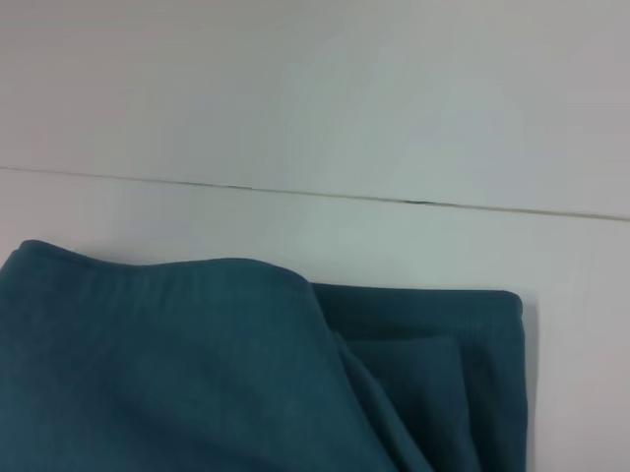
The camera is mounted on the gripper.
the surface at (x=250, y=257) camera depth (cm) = 32.6
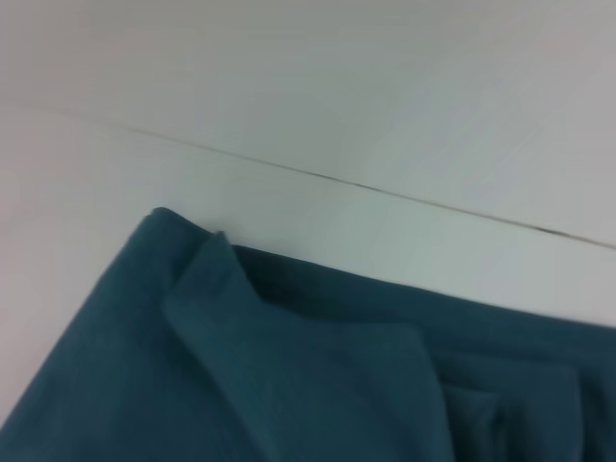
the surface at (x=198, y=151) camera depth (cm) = 40.6
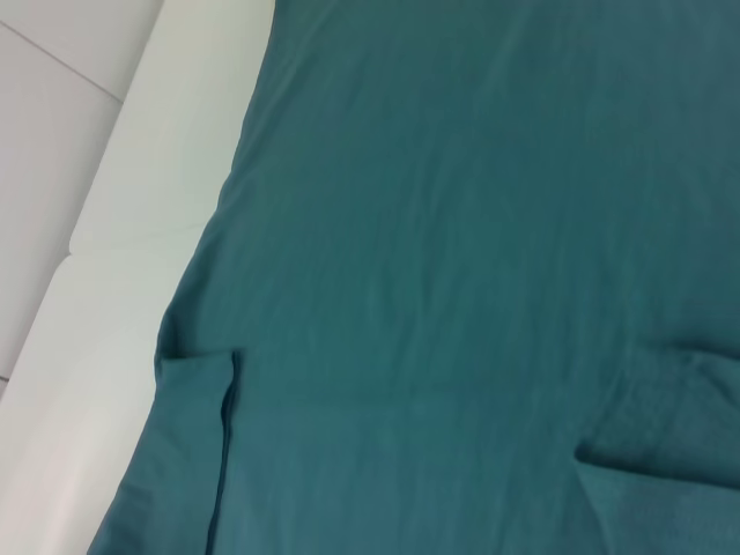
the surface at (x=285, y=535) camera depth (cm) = 42.1
